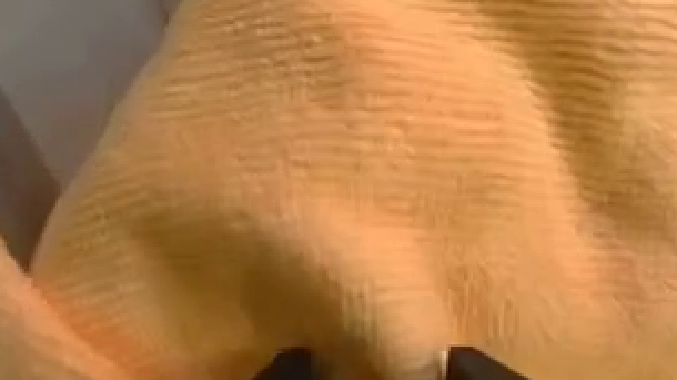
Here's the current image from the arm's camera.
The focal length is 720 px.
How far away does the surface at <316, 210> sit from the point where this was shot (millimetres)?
104 mm
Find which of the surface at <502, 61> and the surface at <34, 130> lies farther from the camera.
The surface at <34, 130>
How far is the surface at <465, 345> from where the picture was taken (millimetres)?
106 mm
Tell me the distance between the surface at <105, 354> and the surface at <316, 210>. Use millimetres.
41 mm
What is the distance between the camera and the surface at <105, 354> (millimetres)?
110 mm
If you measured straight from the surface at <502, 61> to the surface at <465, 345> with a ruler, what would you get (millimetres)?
44 mm
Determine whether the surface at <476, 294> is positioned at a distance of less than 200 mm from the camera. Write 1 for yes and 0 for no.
1
